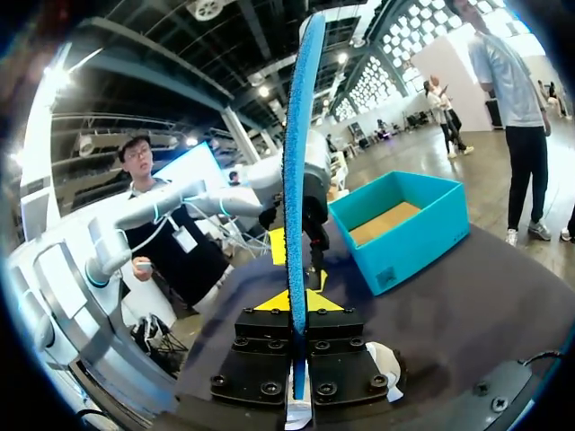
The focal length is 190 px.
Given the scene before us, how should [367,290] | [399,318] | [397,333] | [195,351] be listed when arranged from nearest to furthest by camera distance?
1. [397,333]
2. [399,318]
3. [367,290]
4. [195,351]

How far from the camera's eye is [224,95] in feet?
16.963

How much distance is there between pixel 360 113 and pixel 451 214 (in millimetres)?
8016

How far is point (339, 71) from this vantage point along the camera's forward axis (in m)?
5.764

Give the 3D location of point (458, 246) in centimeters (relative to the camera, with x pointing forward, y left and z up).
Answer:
(33.5, -38.2, -6.2)

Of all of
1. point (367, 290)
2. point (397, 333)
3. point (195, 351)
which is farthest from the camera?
point (195, 351)

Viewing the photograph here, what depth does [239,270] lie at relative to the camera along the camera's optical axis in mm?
975

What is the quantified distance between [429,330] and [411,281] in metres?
0.140

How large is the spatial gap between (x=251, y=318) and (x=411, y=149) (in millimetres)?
5515

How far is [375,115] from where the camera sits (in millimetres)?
6389

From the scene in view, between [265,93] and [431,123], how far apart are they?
6.094 metres

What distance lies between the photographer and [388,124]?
6.207m

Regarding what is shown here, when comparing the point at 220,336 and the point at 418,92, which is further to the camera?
the point at 418,92

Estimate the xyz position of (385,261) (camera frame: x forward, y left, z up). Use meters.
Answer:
(0.347, -0.172, -0.082)

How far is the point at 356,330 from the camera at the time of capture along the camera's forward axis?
7.2 cm

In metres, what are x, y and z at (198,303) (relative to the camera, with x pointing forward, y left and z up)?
(0.826, 0.539, -0.440)

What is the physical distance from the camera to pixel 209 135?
622.5 centimetres

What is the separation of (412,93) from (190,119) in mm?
7913

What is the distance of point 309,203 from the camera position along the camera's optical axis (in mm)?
284

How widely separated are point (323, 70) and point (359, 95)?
72.96 inches

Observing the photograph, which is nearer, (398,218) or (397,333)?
(397,333)

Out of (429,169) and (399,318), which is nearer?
(399,318)

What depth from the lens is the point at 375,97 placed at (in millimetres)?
5962
